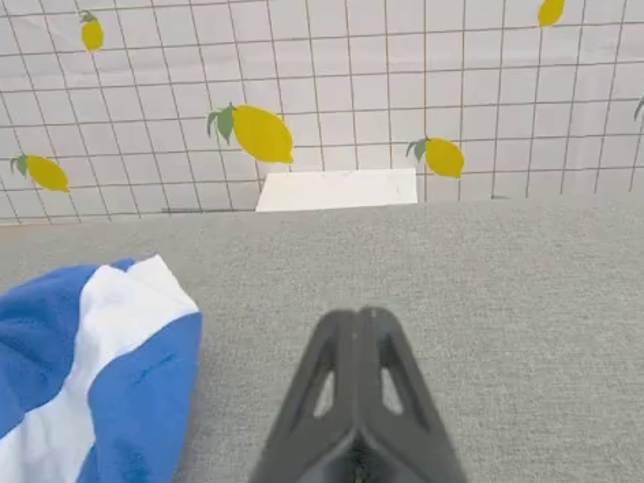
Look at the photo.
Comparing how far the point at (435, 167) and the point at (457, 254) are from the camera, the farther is the point at (435, 167).
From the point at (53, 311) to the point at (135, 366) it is 46 millimeters.
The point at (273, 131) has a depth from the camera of 942 millimeters.
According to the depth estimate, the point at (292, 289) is 369 millimeters from the camera.
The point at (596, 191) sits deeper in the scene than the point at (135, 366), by 704 millimeters.
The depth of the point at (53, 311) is 268 millimeters.
